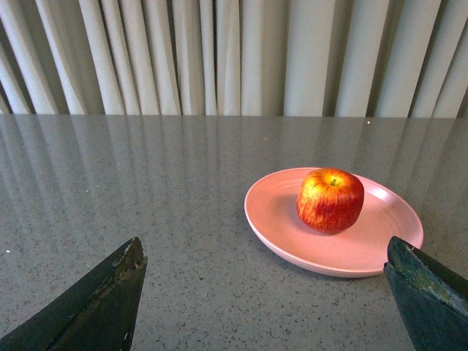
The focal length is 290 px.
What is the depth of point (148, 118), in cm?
72.4
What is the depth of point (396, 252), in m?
0.092
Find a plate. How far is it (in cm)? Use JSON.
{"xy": [271, 219], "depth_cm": 35.0}
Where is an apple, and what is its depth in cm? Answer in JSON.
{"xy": [330, 201], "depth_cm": 29.4}
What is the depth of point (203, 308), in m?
0.248
